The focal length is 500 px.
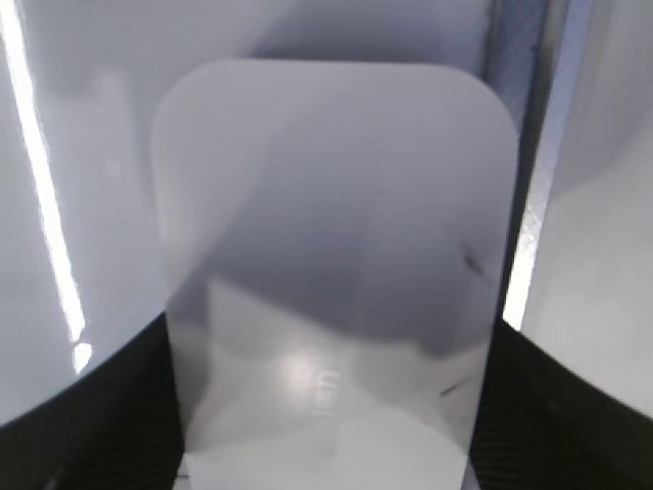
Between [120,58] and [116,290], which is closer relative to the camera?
[120,58]

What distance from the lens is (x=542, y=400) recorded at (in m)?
0.077

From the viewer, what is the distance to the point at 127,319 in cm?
13.9

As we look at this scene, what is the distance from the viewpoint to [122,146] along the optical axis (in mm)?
117

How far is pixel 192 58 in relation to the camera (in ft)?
0.353

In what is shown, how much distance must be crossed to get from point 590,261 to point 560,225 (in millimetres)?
15

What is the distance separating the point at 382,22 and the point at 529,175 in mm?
47

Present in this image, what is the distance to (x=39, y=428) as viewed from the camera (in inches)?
2.76

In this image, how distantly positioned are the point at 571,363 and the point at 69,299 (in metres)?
0.146

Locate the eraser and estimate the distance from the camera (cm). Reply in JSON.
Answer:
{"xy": [337, 236], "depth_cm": 8.9}

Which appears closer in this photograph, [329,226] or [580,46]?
[329,226]

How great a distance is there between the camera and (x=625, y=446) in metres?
0.065

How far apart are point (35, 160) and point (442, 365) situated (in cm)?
10.3

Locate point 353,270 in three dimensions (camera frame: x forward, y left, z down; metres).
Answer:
(0.091, -0.004, 0.008)

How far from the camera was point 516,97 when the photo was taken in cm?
10.8

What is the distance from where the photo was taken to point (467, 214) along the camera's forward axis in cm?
8.8

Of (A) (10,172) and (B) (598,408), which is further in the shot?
(A) (10,172)

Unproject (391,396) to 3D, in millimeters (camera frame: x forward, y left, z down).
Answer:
(98, -12, 33)
